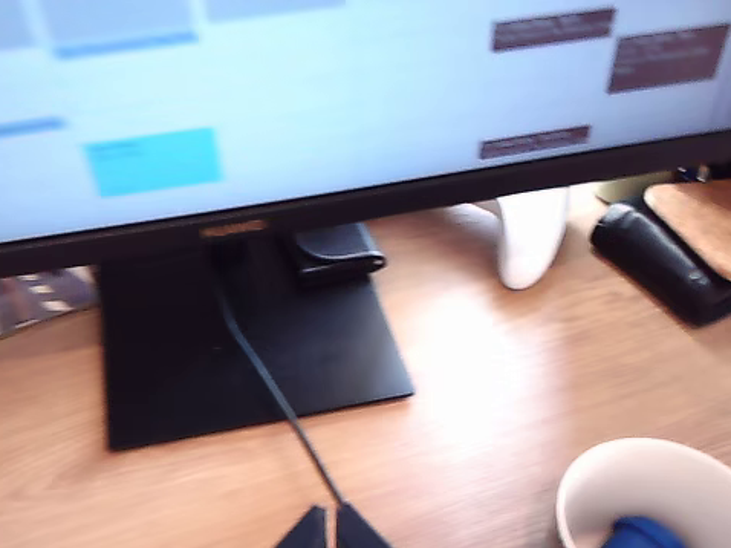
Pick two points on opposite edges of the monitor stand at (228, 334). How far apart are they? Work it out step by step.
Real size ≈ 18.1 cm
Edges: (105, 357), (380, 306)
Apparent size = √((380 - 105)² + (357 - 306)²) = 280 px
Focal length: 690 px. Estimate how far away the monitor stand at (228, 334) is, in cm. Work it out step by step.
Distance from the camera = focal length × real size / apparent size = 690 × 18.1 / 280 = 44.6 cm
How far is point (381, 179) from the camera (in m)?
0.338
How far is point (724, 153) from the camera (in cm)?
36.5
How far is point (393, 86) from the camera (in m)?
0.304
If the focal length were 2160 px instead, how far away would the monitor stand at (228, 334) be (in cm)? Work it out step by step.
Distance from the camera = focal length × real size / apparent size = 2160 × 18.1 / 280 = 139.6 cm
